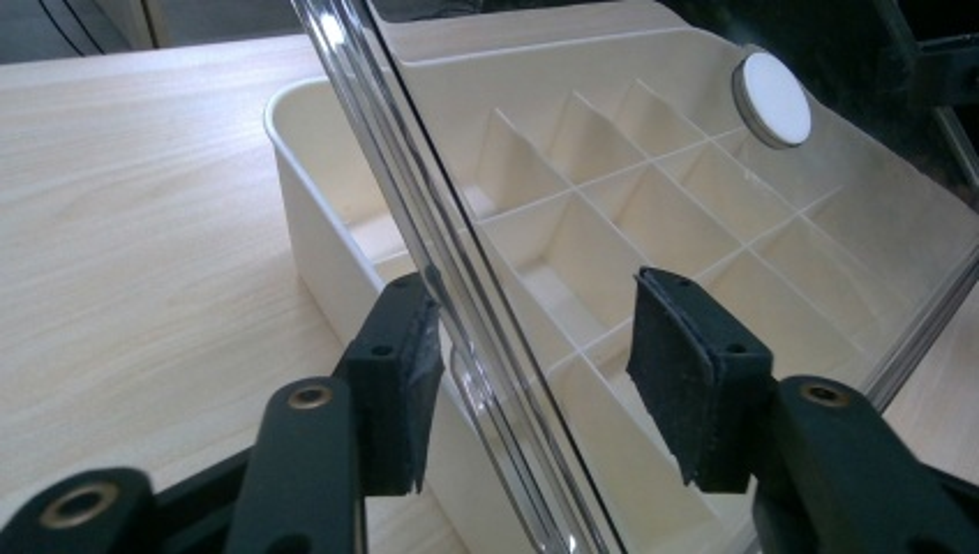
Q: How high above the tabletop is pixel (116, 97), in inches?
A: 0.0 in.
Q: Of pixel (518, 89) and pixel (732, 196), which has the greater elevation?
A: Pixel (518, 89).
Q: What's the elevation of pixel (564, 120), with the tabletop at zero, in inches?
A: 1.3 in.
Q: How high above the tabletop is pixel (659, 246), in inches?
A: 0.8 in.
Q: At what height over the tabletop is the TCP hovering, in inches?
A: 4.0 in.
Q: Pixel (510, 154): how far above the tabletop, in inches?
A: 1.5 in.
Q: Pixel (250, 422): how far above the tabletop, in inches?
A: 0.0 in.
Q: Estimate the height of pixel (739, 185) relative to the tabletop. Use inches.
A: 1.6 in.
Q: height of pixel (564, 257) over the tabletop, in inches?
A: 0.7 in.
